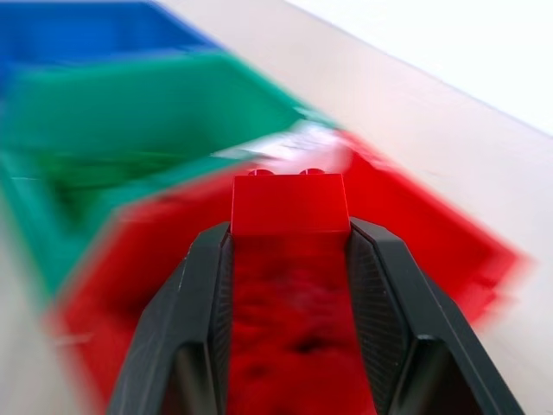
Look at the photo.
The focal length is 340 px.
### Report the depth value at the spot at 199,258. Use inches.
It's 2.8 inches away.

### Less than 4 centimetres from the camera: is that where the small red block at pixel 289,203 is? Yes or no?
No

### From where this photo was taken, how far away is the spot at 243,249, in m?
Depth: 0.092 metres.

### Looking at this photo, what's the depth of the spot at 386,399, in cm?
Approximately 6.5 centimetres.

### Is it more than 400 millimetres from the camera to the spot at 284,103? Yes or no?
No

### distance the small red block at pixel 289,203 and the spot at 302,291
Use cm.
About 8.0 centimetres apart.

